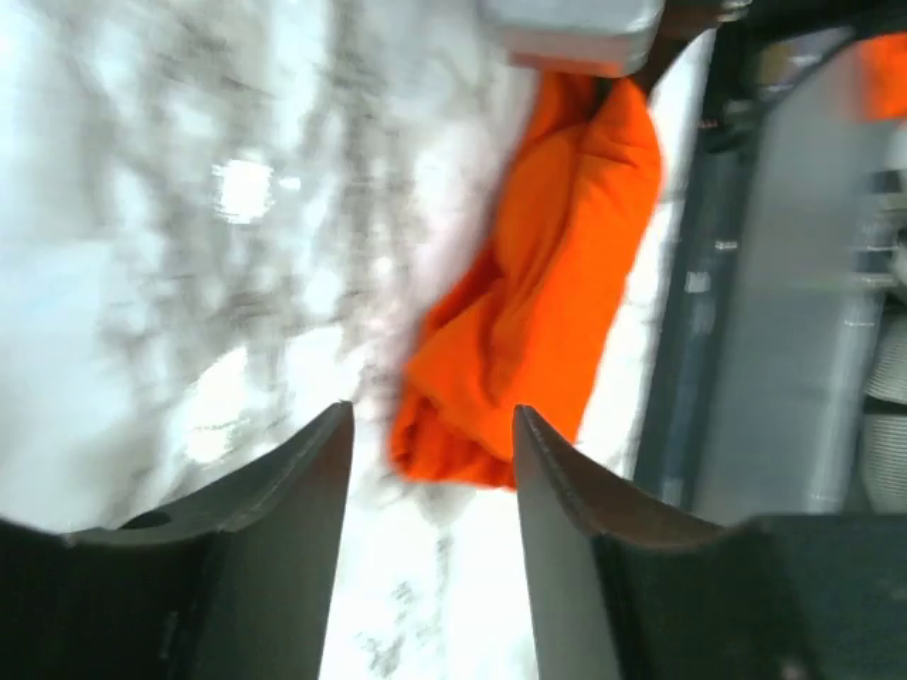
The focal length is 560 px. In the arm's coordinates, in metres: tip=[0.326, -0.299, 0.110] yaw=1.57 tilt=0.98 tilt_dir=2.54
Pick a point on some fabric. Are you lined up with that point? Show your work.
Fabric: at (517, 333)
Going straight down, the gripper lands at: (298, 374)
Offset right in the picture ≈ 0.076 m
Offset up in the picture ≈ 0.014 m
Picture right, in the arm's axes = (cos(yaw), sin(yaw)) = (cos(1.57), sin(1.57)) = (0.001, 1.000)
Picture up, in the arm's axes = (-sin(yaw), cos(yaw)) = (-1.000, 0.001)
Move = offset right × picture right + offset up × picture up = 0.076 × (0.001, 1.000) + 0.014 × (-1.000, 0.001) = (-0.014, 0.076) m
New position = tip + move = (0.326, -0.299) + (-0.014, 0.076) = (0.312, -0.223) m
Length of the move = √((-0.014)² + 0.076²) = 0.077 m
Lined up (within 0.02 m)? 0.077 ≥ 0.02, so no
